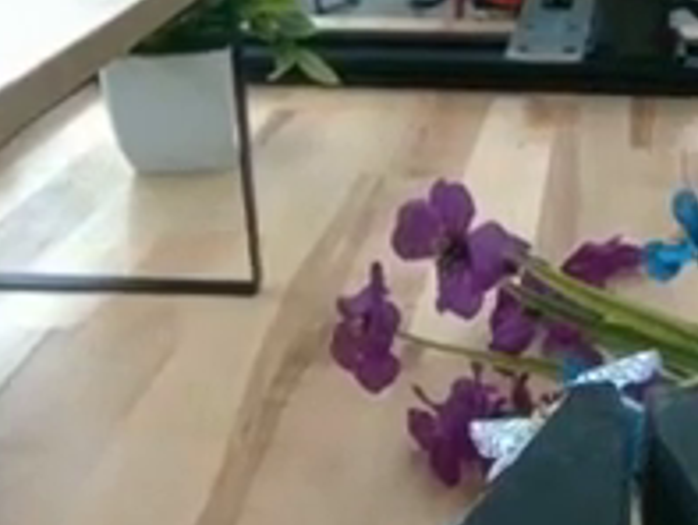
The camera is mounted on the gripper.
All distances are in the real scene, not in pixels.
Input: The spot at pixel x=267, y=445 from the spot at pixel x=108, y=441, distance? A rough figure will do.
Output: They're about 6 cm apart.
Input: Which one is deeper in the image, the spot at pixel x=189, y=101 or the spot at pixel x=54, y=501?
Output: The spot at pixel x=189, y=101 is the more distant one.
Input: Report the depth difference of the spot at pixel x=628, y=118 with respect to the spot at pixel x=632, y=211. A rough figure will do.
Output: The gap is 13 cm.
